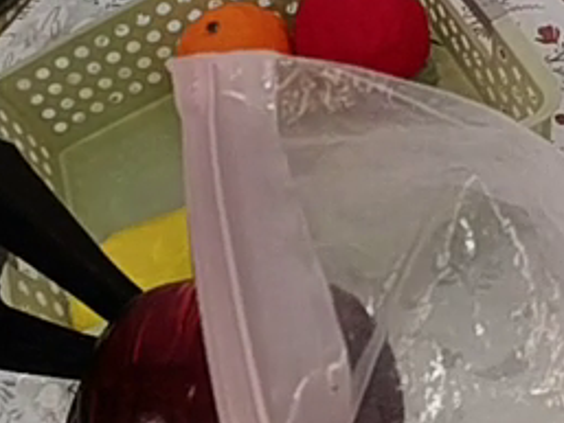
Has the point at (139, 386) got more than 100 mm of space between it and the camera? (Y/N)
Y
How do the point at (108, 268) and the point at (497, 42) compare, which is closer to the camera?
the point at (108, 268)
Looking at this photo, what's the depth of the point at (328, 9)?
402 mm
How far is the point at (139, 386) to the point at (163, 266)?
244 mm
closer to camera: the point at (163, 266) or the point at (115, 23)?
the point at (163, 266)
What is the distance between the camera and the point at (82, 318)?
388 mm
